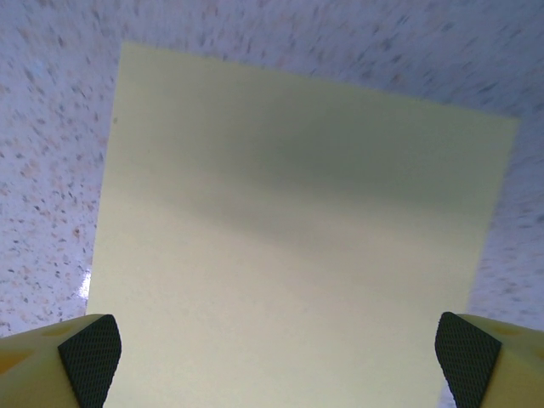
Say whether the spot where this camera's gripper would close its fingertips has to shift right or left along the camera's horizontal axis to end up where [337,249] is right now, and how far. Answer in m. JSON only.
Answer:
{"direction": "right", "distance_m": 0.030}

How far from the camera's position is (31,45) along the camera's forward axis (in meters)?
0.157

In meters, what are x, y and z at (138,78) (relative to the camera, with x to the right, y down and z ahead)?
(-0.064, -0.061, 0.157)

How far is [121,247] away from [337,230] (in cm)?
10.9

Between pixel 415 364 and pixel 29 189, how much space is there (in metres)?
0.215

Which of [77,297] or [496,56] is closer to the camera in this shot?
[496,56]

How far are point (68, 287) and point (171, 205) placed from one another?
0.232ft

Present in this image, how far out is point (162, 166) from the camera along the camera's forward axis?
162 mm

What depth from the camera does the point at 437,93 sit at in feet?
0.505

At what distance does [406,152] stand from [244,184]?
7.9cm

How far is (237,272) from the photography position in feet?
0.549

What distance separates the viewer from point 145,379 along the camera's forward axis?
17.6 centimetres

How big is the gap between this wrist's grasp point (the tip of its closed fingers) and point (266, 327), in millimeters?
82

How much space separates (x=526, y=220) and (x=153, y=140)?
0.607 feet

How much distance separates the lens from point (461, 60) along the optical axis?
5.98 inches

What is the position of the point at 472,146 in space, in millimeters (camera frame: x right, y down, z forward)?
(94, -29, 156)

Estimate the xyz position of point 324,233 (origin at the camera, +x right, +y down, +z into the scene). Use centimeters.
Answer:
(2.5, 1.3, 16.4)

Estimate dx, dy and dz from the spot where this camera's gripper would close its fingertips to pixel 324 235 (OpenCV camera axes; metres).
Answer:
(0.024, -0.021, 0.071)

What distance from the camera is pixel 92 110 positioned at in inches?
6.28

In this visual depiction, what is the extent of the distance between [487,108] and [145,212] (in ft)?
0.561

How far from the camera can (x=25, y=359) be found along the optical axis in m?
0.067

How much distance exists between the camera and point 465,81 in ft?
0.502

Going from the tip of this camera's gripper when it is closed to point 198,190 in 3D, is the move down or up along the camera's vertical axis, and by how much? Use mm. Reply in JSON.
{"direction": "up", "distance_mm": 43}
